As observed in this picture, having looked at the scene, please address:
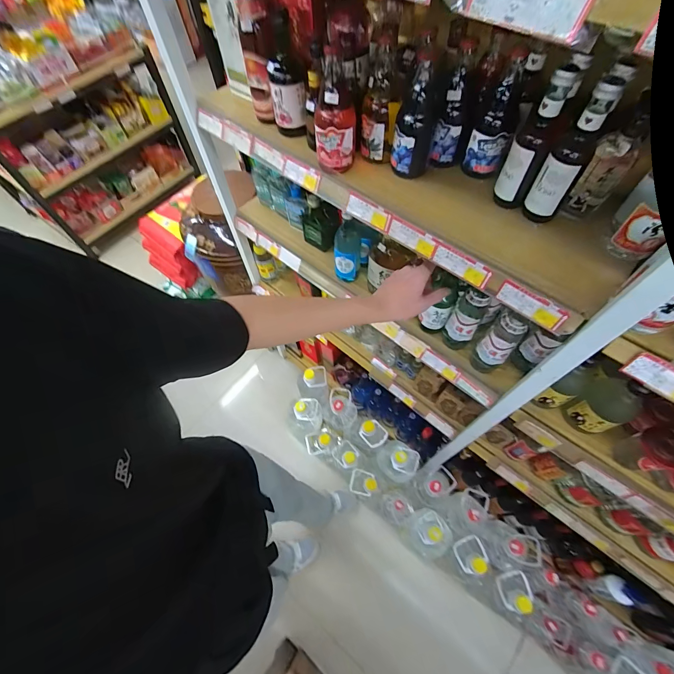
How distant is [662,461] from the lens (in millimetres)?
564

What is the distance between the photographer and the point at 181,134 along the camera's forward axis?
2223 mm

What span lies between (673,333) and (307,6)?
72.0 cm

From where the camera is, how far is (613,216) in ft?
1.70

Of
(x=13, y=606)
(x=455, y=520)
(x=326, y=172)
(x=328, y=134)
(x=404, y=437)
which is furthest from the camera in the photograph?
(x=404, y=437)

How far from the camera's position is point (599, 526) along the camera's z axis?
0.83 metres

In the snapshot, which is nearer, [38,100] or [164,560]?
[164,560]

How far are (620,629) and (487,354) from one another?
45.75 inches

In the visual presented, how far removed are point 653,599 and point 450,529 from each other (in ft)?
1.91

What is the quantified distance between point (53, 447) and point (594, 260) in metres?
0.75

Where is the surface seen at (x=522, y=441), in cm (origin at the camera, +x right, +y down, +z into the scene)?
(45.7, 25.8, 83.3)

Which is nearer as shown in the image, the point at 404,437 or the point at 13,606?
the point at 13,606

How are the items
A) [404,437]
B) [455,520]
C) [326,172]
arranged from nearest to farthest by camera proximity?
[326,172] → [455,520] → [404,437]

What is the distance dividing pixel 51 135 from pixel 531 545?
296.1 centimetres

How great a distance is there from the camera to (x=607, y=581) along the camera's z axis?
43.11 inches

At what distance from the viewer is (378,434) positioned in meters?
1.32

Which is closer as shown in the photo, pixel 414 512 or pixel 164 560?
pixel 164 560

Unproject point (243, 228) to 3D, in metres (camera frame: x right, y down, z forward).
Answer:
(-0.276, -0.320, 0.996)

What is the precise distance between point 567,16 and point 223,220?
1087 mm

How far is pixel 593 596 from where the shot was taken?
3.883ft

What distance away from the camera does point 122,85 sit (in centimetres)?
194.2

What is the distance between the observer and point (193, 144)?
89.03 inches

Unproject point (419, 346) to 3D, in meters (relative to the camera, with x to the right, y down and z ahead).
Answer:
(0.191, 0.022, 0.780)
